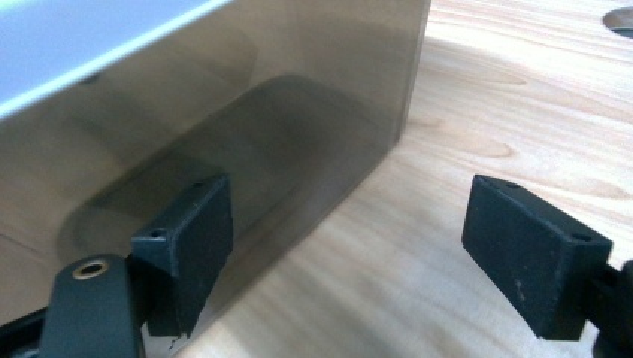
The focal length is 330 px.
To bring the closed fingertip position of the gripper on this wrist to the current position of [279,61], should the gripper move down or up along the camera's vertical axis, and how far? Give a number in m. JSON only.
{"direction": "up", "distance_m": 0.037}

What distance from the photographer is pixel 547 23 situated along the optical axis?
0.247 meters

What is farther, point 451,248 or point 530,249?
point 451,248

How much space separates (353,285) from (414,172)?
0.071m

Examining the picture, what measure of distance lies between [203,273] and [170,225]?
16 mm

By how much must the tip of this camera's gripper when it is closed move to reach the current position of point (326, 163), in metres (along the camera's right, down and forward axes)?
(-0.004, -0.013, 0.035)

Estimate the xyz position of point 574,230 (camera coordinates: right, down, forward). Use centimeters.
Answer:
(5.3, 1.1, 6.7)

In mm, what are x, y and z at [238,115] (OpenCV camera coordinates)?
(-20, -16, 84)

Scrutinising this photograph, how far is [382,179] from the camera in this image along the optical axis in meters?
0.177

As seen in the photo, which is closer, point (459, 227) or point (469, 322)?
point (469, 322)

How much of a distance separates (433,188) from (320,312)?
0.084 metres

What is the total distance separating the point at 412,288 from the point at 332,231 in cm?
4.5

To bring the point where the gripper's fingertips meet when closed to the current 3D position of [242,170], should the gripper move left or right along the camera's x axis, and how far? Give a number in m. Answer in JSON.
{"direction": "left", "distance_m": 0.030}

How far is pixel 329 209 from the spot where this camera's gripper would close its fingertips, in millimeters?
56

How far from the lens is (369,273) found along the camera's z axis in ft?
0.476

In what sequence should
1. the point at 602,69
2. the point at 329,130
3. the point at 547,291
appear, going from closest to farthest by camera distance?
1. the point at 547,291
2. the point at 329,130
3. the point at 602,69

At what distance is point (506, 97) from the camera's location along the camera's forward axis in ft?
0.662

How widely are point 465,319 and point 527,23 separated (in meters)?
0.240

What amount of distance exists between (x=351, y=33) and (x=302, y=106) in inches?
1.06

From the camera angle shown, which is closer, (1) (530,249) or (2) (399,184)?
(1) (530,249)

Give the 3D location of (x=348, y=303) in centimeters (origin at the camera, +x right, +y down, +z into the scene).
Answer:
(1.4, 5.3, 13.8)

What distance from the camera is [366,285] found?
14.2 centimetres

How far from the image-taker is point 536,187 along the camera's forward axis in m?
0.159

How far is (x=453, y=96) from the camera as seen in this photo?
0.688 ft

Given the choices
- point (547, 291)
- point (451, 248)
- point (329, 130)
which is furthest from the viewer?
point (451, 248)

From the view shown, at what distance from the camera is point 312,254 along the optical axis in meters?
0.155

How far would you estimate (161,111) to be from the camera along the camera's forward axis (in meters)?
0.069
